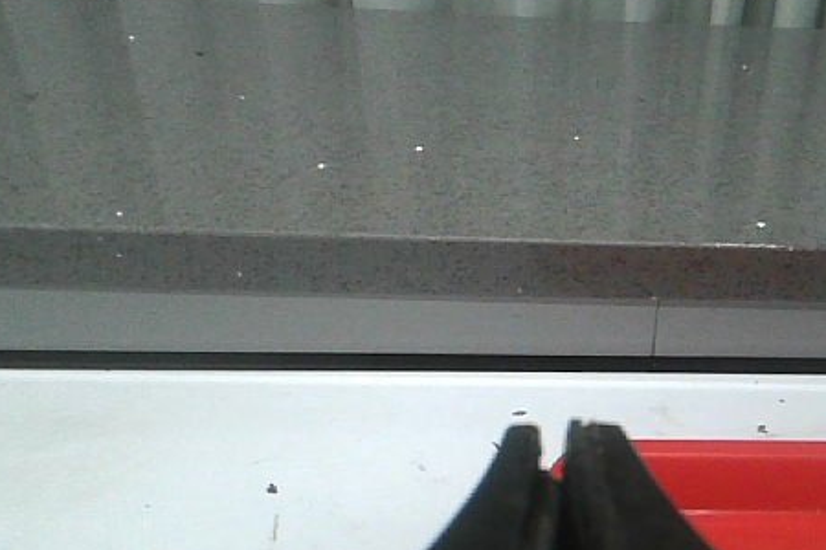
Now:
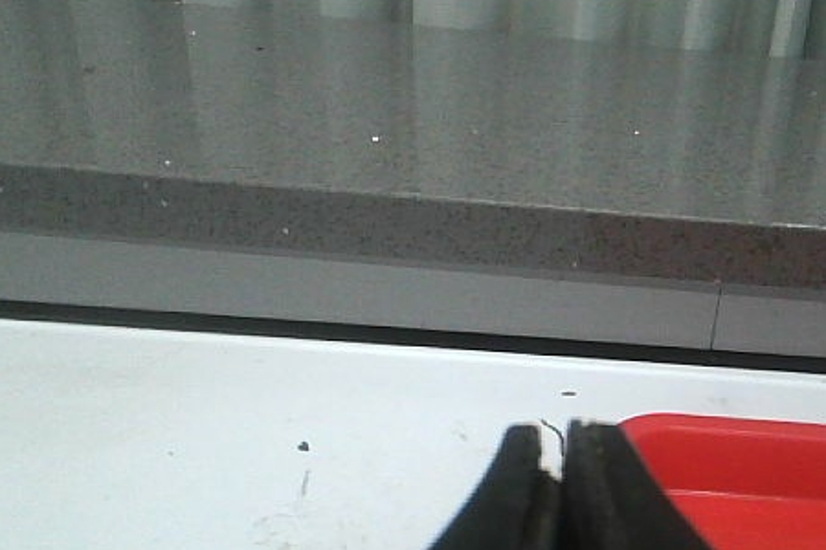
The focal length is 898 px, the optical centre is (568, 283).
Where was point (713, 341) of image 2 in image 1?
[654, 349]
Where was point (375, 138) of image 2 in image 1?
[321, 165]
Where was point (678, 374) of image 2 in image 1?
[621, 384]
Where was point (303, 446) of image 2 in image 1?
[271, 488]
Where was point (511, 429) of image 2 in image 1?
on the gripper
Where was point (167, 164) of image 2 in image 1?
[120, 215]
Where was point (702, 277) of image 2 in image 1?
[639, 295]
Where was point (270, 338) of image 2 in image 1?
[233, 372]
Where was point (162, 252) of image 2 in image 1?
[121, 299]
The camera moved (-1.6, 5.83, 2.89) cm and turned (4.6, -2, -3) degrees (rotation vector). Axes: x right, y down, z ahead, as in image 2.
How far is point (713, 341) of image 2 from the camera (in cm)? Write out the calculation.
Same point in image 1: (654, 349)
Lens distortion: small
Without the rotation = (654, 349) rotated by (-4.6, 2, 3) degrees = (681, 428)
Shift in y = 428 - 341 = 87 px
Pixels from centre = 428 - 283 = 145 px
Depth = (focal length · move down - pixels from centre · move ahead) / shift = (898 · 5.83 - 145 · 2.89) / 87 = (5235.34 - 419.05) / 87 = 4816.29 / 87 = 55.4 cm
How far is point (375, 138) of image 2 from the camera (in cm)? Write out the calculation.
Same point in image 1: (321, 165)
Lens distortion: small
Without the rotation = (321, 165) rotated by (-4.6, 2, 3) degrees = (361, 227)
Shift in y = 227 - 138 = 89 px
Pixels from centre = 227 - 283 = -56 px
Depth = (focal length · move down - pixels from centre · move ahead) / shift = (898 · 5.83 - (-56) · 2.89) / 89 = (5235.34 - (-161.84)) / 89 = 5397.18 / 89 = 60.6 cm
